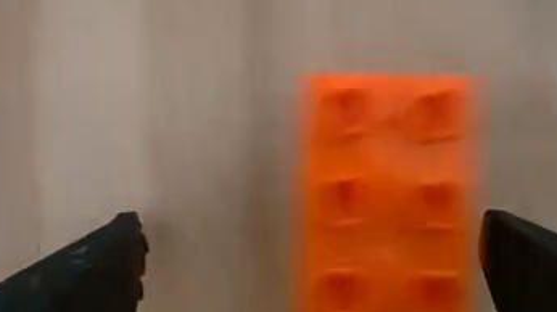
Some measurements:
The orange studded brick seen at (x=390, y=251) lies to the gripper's right.
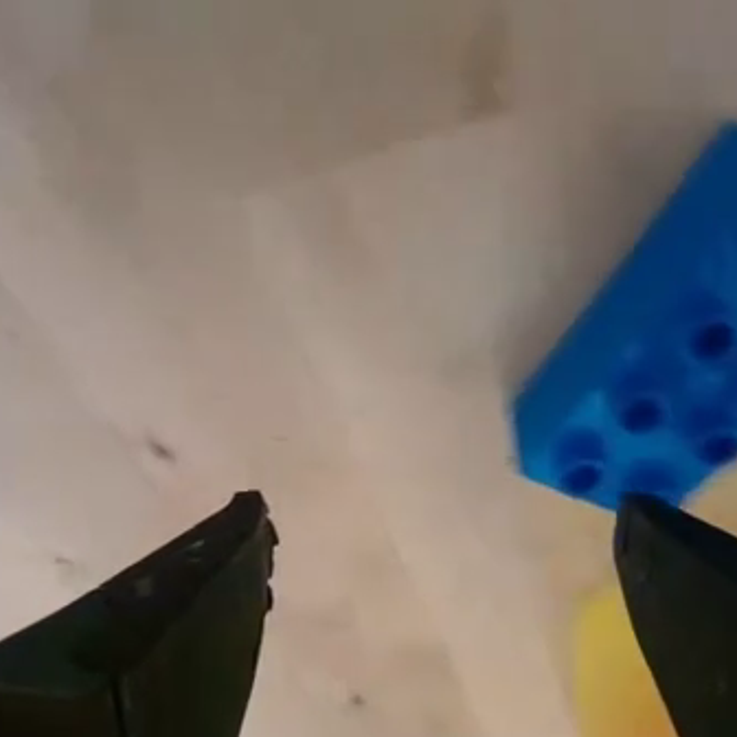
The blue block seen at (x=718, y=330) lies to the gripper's right.
